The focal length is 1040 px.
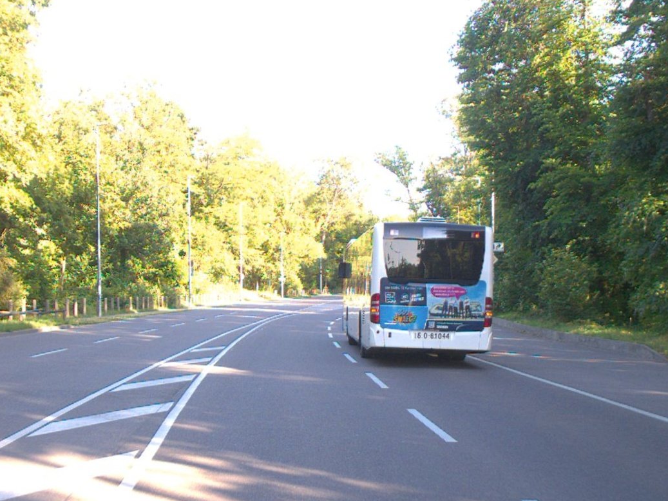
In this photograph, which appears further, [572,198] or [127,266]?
[127,266]

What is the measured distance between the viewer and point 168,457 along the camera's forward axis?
9.75 meters

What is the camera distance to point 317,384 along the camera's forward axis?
17640mm

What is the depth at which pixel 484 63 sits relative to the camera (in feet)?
162

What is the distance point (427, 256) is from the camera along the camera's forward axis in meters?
20.8

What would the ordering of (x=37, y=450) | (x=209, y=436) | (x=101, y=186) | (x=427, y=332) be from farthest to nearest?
1. (x=101, y=186)
2. (x=427, y=332)
3. (x=209, y=436)
4. (x=37, y=450)

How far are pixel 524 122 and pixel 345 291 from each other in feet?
60.1

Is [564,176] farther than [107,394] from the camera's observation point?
Yes

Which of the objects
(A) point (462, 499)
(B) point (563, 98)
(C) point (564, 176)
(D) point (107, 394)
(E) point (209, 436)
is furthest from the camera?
(B) point (563, 98)

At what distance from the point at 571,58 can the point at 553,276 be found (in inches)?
376

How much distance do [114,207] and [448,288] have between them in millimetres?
40537

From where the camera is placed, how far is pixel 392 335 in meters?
20.7

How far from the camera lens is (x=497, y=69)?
5127cm

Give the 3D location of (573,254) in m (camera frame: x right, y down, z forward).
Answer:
(9.00, 0.15, 39.77)

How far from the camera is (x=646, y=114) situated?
97.6 ft

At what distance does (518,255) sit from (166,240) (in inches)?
1368

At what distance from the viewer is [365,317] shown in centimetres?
2321

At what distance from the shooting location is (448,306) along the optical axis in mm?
20801

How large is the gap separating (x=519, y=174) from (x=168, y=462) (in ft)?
129

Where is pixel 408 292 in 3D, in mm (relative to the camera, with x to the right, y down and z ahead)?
(1484, 785, 20780)

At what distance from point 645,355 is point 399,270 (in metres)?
9.83

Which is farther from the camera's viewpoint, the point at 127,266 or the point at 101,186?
the point at 127,266

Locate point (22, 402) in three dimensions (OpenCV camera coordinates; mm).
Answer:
(-4380, 2039, 14356)
